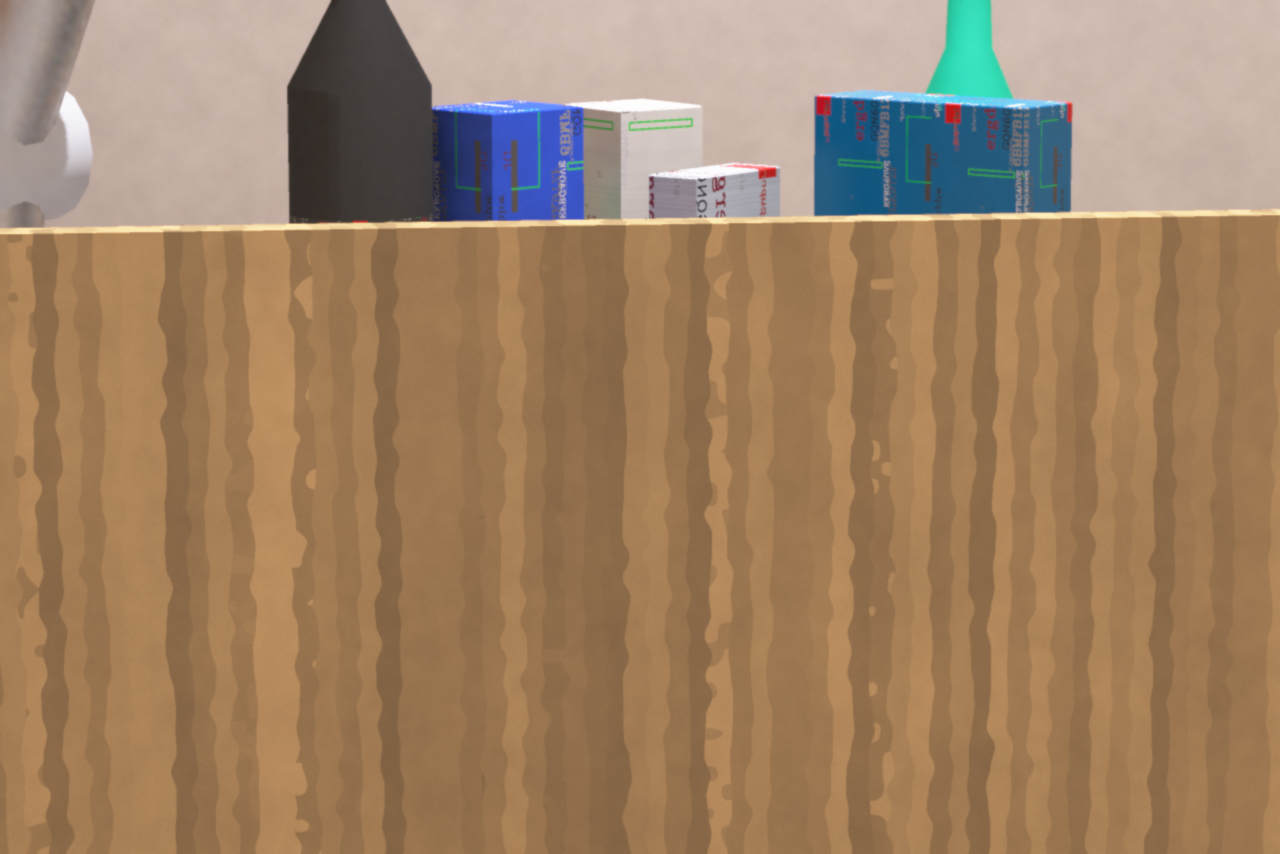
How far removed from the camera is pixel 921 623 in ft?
5.188

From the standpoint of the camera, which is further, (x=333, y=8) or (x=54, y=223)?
(x=54, y=223)

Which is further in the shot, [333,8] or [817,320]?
[333,8]

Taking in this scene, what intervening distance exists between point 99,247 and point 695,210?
37.69 inches

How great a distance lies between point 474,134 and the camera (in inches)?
93.09

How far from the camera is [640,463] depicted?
1.557 m

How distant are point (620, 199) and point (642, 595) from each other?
1030mm

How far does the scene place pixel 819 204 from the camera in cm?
247.6

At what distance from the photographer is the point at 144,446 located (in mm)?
1534

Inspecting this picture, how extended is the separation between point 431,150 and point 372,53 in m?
0.074

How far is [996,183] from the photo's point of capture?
238.8 centimetres

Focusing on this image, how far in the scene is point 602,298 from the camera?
60.81 inches

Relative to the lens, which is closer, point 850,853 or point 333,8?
point 850,853

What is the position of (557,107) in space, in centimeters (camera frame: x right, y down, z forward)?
(-5.1, -19.6, 239.3)

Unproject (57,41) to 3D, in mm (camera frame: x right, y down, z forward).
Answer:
(-356, -235, 2378)

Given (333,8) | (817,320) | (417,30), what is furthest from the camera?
(417,30)

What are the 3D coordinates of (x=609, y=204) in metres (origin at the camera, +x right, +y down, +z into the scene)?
(-0.020, -0.148, 2.583)

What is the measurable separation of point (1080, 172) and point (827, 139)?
9.313 ft

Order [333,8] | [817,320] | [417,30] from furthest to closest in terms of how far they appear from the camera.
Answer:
[417,30]
[333,8]
[817,320]

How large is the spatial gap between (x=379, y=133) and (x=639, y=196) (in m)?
0.299

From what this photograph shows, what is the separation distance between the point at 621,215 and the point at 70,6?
16.10 inches

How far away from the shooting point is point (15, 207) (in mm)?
2422

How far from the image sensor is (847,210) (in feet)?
8.078
